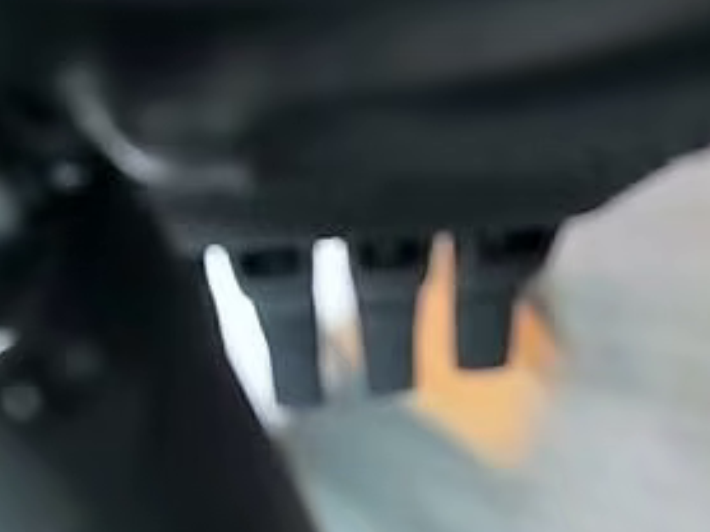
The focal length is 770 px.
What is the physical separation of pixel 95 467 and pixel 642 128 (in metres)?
0.058

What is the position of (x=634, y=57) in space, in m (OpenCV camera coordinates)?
(0.022, -0.016, 0.060)

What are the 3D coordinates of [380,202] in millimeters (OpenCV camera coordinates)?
(3, -7, 80)

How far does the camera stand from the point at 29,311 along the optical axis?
0.071 meters

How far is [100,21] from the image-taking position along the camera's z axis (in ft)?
0.191

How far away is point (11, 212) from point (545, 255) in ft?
0.289

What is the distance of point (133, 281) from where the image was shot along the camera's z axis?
0.249 feet

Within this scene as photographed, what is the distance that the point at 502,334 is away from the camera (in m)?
0.158

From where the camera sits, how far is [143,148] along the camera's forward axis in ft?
0.218

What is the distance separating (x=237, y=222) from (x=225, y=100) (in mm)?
18

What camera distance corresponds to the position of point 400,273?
132mm

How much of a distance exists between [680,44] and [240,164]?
0.037 m

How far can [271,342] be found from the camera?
5.77 inches

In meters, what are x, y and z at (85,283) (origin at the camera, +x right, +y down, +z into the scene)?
(-0.025, 0.002, 0.073)

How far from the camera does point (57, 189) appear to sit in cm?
7.3

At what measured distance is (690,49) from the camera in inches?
2.35
